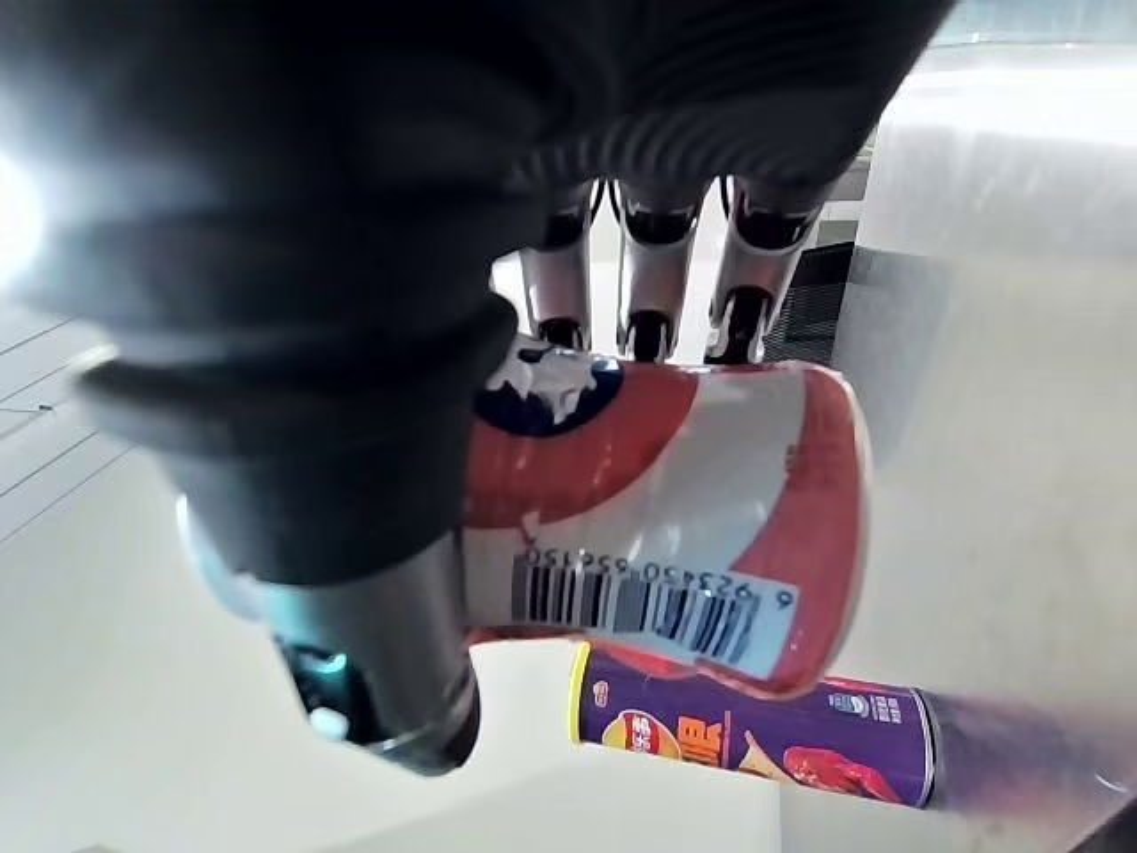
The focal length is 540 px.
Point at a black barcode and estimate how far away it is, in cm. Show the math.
Location: (697, 621)
Opposite edges: (512, 590), (750, 630)
Size in the image = sqrt((750 - 512)**2 + (630 - 590)**2) = 241 px
Actual size ~ 4.1 cm
Depth = focal length * actual size / size in the image = 540 * 4.1 / 241 = 9.2 cm
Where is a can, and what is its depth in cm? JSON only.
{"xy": [855, 738], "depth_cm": 28.1}
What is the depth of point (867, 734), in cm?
28.1
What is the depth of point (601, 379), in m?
0.100
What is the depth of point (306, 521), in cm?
6.1
